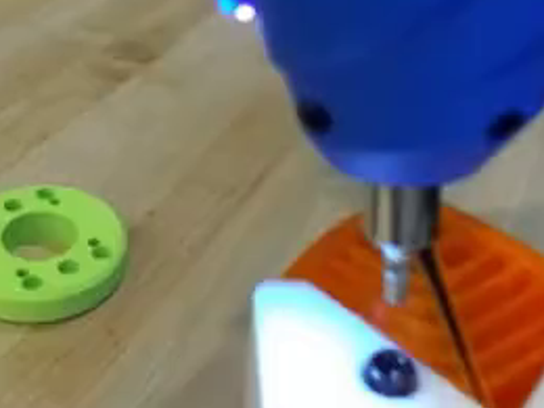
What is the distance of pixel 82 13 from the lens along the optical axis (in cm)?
62.4

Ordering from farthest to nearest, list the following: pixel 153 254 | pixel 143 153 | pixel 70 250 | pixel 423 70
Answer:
pixel 143 153 > pixel 153 254 > pixel 70 250 > pixel 423 70

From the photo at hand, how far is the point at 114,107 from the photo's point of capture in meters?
0.52

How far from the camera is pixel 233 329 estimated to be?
0.38 meters

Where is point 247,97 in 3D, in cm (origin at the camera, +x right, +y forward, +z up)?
(-1.8, 55.2, 7.8)

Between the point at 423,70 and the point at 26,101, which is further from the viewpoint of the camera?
the point at 26,101

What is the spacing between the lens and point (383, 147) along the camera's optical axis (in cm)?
9.7

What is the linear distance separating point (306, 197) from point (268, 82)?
0.455ft

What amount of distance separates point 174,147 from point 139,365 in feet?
0.58

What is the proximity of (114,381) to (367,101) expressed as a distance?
0.913ft

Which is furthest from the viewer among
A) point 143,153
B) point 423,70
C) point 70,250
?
point 143,153

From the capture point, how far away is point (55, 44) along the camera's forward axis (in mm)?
577

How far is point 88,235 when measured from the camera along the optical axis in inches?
15.16

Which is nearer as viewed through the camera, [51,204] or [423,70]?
[423,70]

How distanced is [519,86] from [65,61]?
51.1 centimetres

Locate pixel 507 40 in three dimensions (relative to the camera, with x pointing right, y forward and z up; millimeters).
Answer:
(27, 88, 19)

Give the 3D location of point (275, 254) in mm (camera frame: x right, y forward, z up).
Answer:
(1, 423, -28)

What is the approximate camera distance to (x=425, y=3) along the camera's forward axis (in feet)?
0.27

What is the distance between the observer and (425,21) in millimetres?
84

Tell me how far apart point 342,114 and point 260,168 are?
1.274 ft

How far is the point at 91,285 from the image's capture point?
1.189 feet

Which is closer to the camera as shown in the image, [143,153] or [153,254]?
[153,254]
